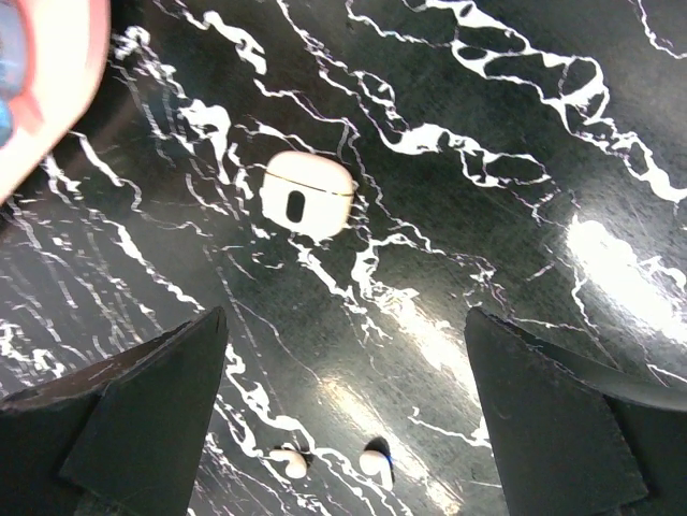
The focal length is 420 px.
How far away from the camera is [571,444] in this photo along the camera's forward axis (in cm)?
7.9

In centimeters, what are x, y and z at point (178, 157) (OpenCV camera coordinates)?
(-11.7, -7.3, 29.0)

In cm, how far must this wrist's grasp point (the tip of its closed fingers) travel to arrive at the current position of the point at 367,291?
11.2

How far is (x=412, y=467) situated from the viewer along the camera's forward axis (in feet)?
0.92

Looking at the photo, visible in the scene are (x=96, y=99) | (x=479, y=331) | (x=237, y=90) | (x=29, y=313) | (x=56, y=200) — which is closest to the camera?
(x=479, y=331)

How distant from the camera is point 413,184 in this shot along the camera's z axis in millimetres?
233

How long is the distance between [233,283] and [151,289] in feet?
0.27

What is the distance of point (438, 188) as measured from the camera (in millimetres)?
229

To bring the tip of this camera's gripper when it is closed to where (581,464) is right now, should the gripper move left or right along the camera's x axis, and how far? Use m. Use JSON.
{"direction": "right", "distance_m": 0.044}

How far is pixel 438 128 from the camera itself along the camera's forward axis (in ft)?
0.73

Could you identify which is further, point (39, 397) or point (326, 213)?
point (326, 213)

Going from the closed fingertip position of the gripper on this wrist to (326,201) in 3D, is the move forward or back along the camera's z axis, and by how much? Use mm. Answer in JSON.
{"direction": "forward", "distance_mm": 81}

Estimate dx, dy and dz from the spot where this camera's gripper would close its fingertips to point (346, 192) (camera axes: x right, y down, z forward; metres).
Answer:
(0.001, -0.057, 0.082)

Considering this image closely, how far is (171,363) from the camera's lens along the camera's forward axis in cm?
10.4

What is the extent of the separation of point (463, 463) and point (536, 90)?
220 millimetres

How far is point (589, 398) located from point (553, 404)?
0.01m

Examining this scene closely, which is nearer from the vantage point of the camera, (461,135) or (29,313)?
(461,135)

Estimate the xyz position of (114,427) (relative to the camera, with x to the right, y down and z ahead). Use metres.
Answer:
(-0.045, 0.031, 0.079)

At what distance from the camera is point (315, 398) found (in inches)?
11.66

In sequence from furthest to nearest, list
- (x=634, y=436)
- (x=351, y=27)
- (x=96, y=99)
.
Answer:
(x=96, y=99), (x=351, y=27), (x=634, y=436)

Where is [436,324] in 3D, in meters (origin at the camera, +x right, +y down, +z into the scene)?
(0.052, 0.036, 0.248)

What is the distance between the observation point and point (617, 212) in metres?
0.20

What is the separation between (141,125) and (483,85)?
0.23m

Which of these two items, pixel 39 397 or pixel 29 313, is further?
pixel 29 313

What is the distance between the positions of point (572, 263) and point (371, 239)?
0.11 meters

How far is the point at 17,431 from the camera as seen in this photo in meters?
0.06

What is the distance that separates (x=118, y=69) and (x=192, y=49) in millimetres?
67
